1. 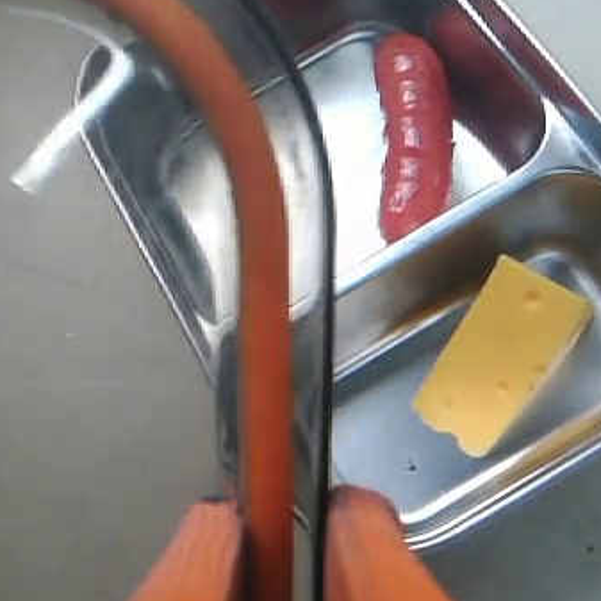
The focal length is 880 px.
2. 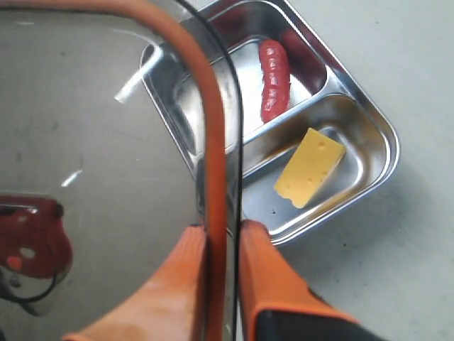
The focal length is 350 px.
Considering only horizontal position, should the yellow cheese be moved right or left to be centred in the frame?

left

